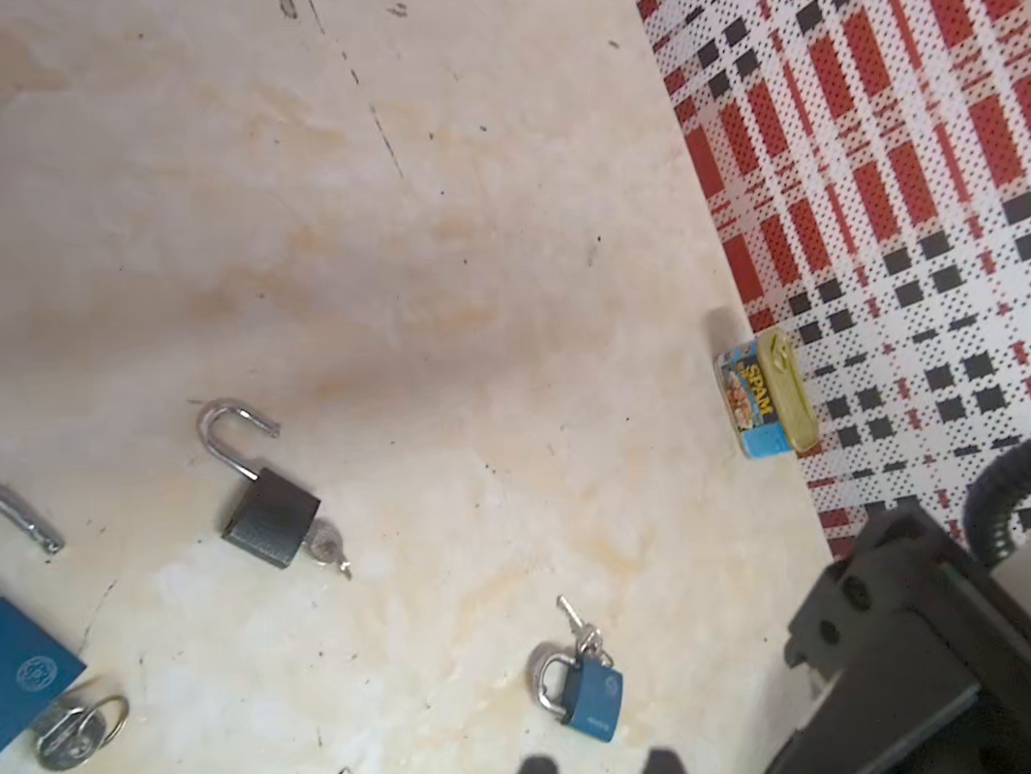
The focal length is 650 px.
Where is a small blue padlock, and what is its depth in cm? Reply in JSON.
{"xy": [589, 703], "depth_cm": 37.2}
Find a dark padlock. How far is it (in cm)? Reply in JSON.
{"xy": [272, 526], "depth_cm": 27.7}
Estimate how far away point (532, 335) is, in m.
0.429
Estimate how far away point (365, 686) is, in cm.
30.1
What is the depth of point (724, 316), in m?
0.614
